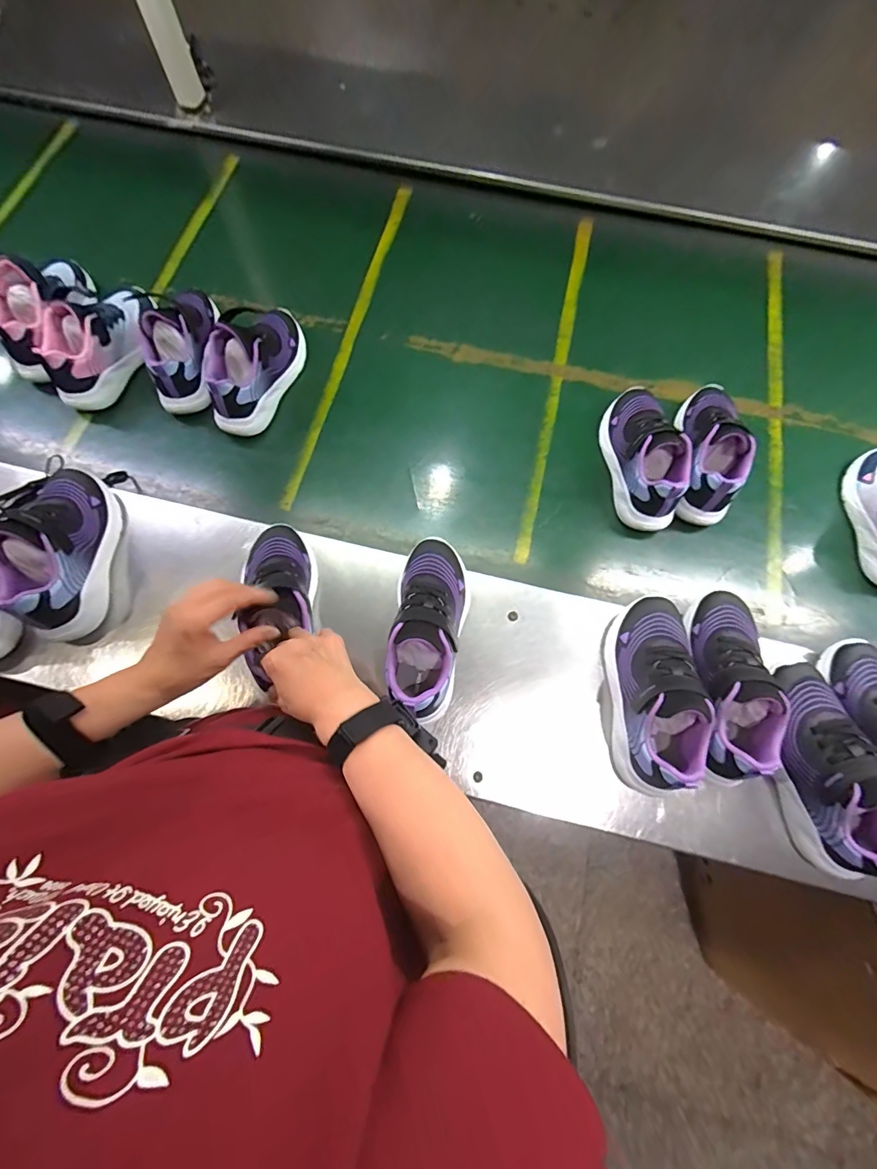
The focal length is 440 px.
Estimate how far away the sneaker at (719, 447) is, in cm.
62.1
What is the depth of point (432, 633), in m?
0.466
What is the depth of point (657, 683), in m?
0.448
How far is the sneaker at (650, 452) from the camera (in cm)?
61.8
